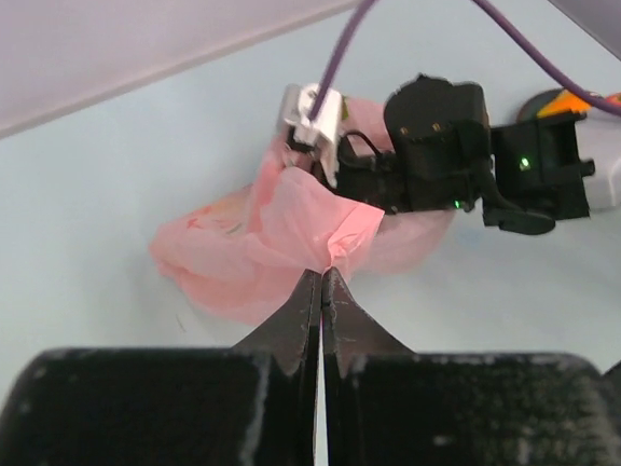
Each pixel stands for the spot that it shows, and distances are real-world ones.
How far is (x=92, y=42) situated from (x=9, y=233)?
29.2 cm

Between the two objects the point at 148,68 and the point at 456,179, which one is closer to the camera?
the point at 456,179

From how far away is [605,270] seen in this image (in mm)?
555

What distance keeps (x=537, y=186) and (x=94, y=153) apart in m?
0.591

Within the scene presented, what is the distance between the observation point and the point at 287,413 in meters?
0.051

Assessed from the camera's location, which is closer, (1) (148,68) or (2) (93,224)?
(2) (93,224)

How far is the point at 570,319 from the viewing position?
1.725ft

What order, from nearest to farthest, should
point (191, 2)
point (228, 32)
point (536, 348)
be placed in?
point (536, 348)
point (191, 2)
point (228, 32)

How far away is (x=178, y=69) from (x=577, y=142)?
616 millimetres

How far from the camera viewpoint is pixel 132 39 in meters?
0.638

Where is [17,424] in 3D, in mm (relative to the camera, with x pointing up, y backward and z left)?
(-14, -32, 22)

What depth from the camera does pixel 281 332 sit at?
9.0cm

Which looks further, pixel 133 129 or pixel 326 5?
pixel 326 5

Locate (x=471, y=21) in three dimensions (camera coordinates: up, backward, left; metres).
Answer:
(0.394, -0.761, -0.300)

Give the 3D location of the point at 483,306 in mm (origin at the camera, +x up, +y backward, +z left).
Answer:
(-95, -533, -222)

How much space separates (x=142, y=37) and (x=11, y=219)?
0.323 m

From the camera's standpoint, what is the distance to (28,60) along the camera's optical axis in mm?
591

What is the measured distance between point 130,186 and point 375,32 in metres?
0.493

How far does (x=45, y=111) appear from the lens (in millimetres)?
660

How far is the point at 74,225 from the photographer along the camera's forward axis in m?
0.576

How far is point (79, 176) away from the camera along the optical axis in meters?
0.611

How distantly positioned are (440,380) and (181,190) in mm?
605

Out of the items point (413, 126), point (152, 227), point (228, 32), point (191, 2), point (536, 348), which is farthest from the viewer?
point (228, 32)
